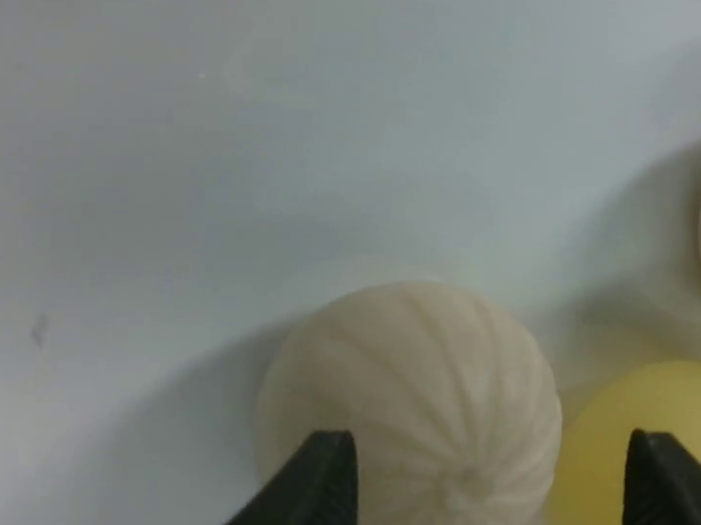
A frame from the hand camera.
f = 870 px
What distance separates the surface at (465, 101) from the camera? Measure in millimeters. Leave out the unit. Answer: 157
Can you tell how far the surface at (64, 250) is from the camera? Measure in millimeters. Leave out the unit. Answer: 145
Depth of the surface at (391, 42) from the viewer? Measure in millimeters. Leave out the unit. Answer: 152
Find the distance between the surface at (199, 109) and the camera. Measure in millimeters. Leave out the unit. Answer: 146
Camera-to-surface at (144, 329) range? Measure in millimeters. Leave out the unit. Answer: 150
